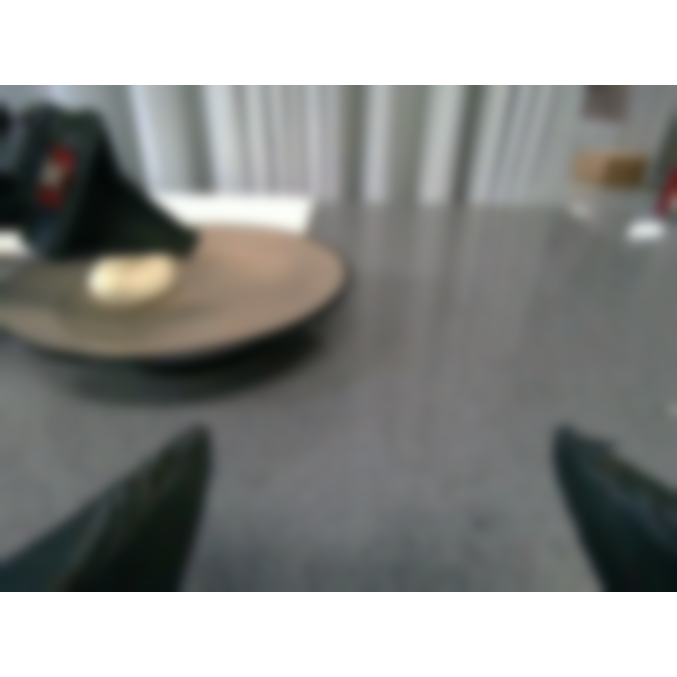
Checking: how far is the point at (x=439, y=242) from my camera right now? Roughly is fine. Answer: About 523 mm
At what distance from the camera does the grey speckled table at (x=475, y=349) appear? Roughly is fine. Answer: About 300 mm
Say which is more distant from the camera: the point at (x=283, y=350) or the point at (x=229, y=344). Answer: The point at (x=283, y=350)
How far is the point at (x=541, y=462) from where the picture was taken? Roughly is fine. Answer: About 206 mm
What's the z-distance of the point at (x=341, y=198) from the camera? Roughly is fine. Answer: About 713 mm
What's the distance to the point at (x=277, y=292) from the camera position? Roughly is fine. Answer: About 316 mm
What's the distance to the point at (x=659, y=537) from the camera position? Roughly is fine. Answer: About 70 mm
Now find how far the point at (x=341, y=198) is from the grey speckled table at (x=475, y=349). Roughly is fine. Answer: About 492 mm
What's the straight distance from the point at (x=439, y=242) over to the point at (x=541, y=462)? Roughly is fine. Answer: About 368 mm
